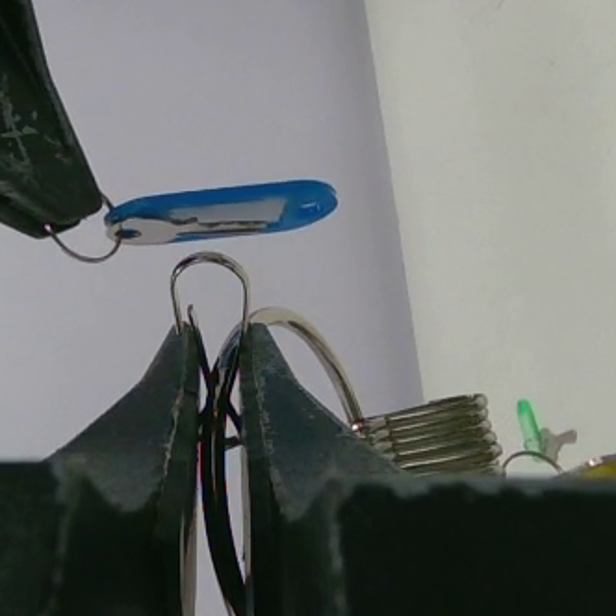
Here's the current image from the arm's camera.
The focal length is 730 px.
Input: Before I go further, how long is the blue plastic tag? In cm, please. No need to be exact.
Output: 5 centimeters.
